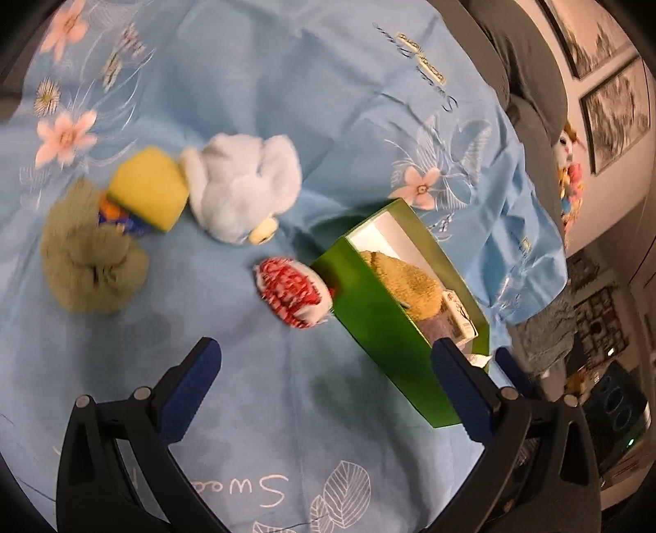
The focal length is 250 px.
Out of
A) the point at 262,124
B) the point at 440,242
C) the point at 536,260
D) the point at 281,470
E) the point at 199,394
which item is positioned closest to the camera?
the point at 199,394

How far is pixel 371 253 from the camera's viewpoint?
0.302m

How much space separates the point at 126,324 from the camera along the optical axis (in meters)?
0.138

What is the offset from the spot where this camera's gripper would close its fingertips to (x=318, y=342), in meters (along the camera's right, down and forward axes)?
(-0.010, 0.040, 0.111)

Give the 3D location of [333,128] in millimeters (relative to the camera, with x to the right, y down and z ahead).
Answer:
(5, -176, 282)

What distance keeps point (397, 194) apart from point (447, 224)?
0.532ft

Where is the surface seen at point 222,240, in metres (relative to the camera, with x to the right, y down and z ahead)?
(-0.097, -0.025, 0.214)

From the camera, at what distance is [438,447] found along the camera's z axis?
10.27 inches

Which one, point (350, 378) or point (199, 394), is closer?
point (199, 394)

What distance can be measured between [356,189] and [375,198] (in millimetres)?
35

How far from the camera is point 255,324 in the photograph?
211mm

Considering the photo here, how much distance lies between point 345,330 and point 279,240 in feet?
0.410

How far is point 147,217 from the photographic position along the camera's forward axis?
0.152 metres

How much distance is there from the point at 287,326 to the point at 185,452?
0.148 meters

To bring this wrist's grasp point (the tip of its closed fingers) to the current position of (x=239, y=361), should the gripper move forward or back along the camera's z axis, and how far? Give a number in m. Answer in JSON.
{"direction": "forward", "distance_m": 0.053}

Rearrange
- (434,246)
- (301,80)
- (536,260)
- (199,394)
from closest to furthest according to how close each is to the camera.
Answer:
1. (199,394)
2. (301,80)
3. (434,246)
4. (536,260)

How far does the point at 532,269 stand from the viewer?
2.010 ft

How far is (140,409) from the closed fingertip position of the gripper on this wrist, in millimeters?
98

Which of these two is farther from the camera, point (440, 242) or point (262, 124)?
point (440, 242)

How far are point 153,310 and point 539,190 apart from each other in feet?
3.314

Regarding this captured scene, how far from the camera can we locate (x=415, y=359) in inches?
9.53

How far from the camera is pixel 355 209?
1.250ft

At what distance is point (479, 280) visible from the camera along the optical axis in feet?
2.060

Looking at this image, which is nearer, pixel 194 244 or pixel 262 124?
pixel 194 244

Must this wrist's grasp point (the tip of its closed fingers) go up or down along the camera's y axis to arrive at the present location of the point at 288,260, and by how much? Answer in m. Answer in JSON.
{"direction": "up", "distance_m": 0.041}

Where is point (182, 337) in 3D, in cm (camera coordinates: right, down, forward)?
(-11.3, 5.4, 16.5)

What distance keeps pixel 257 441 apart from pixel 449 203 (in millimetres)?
413
